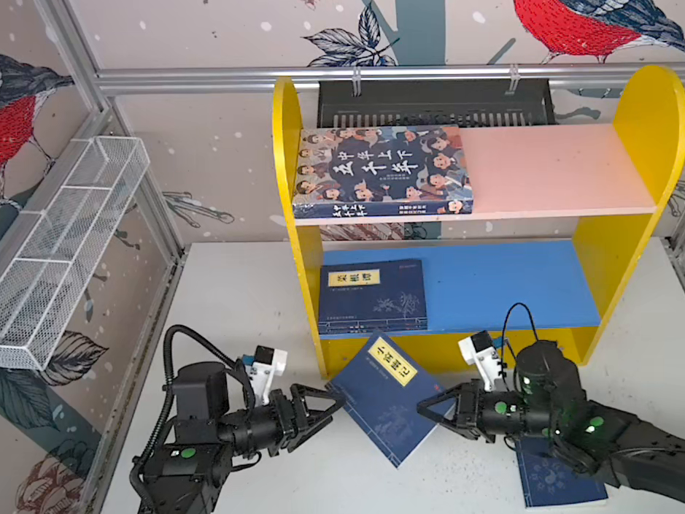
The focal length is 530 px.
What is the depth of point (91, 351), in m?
0.96
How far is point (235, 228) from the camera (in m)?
1.22
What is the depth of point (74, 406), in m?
0.91
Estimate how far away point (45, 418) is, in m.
0.84
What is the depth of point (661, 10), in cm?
88.6
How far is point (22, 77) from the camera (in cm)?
79.9
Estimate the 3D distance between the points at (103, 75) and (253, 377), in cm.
62.1
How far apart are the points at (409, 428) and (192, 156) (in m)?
0.72
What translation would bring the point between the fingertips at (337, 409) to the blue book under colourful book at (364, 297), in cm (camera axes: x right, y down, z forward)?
2.9, -16.1, 15.6
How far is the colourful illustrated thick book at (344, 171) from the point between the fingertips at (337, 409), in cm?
33.9
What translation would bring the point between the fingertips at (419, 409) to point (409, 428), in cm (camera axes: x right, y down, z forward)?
-1.4, 2.4, -0.8
